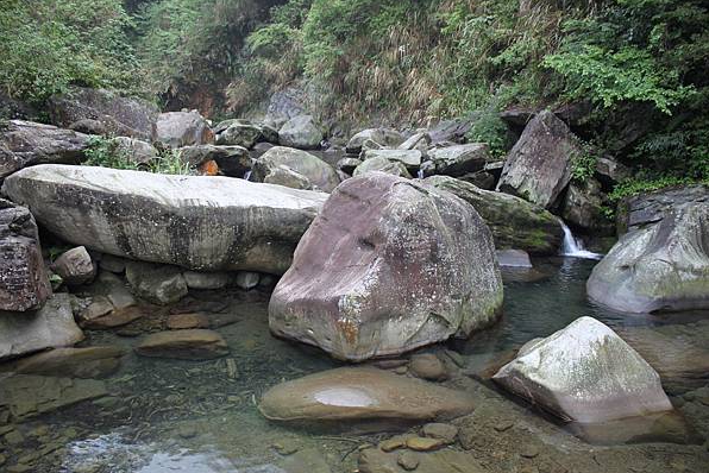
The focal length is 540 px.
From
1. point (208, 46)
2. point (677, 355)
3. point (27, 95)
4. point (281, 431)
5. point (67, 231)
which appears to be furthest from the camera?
point (208, 46)

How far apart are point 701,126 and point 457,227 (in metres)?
4.21

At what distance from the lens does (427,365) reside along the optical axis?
438cm

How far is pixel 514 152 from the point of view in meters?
8.31

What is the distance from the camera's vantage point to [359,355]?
14.3ft

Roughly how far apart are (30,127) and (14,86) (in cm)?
183

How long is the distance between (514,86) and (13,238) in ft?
27.6

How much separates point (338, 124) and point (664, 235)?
37.7 ft

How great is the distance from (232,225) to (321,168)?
4336 millimetres

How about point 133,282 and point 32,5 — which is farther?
point 32,5

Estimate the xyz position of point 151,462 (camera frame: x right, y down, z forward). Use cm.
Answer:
(-124, 139, 330)

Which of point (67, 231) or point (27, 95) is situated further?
point (27, 95)

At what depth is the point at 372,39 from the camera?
15383mm

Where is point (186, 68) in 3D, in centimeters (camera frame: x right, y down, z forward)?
(-687, -687, 2191)

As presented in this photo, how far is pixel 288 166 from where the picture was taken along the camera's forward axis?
906 centimetres

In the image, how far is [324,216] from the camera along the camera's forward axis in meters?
5.33

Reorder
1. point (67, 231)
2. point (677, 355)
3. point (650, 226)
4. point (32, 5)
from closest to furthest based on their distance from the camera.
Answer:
point (677, 355) < point (67, 231) < point (650, 226) < point (32, 5)

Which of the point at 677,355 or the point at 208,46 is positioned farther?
the point at 208,46

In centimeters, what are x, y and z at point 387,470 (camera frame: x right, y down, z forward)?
(19, 139, 320)

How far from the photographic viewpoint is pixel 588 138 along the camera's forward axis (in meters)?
8.34

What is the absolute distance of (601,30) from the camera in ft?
26.7

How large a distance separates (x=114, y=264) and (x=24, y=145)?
6.64ft

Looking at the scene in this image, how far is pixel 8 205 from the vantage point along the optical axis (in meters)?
4.94
